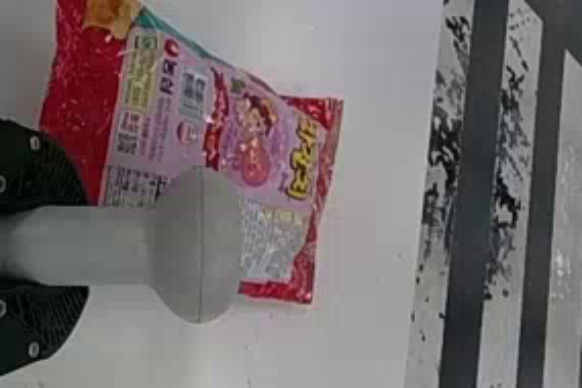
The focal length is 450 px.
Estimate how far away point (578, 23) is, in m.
2.816
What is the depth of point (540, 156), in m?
2.465
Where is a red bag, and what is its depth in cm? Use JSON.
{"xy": [156, 111], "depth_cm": 25.9}
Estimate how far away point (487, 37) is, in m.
2.148
